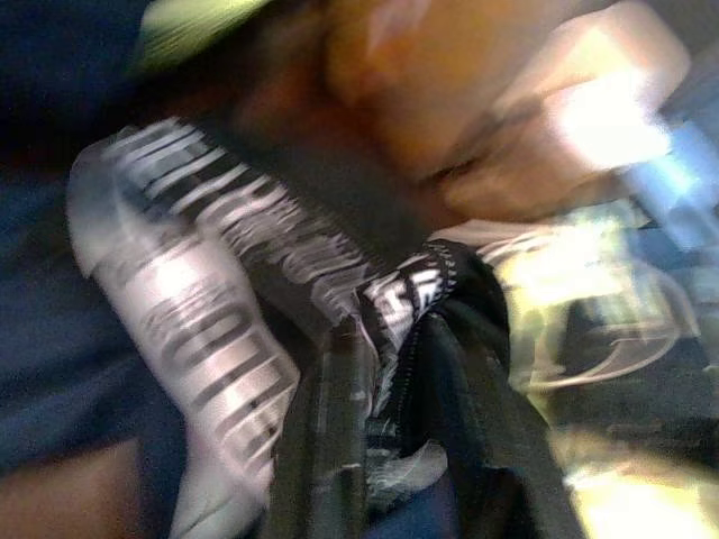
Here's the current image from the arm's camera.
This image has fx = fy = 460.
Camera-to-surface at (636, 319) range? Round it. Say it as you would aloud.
Thirteen inches
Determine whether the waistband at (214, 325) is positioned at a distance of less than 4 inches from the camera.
Nope
